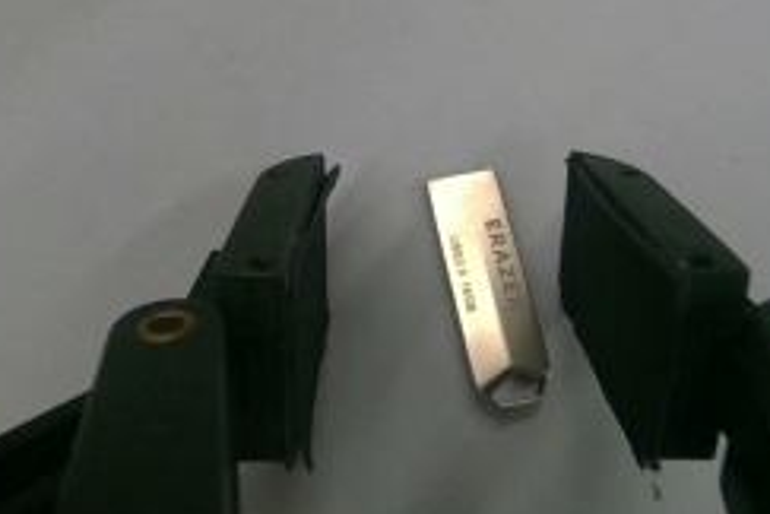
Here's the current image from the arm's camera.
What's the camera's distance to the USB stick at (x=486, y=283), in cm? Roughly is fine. 11 cm.
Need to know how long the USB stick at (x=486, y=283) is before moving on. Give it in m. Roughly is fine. 0.04 m.
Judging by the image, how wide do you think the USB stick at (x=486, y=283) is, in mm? 12 mm.
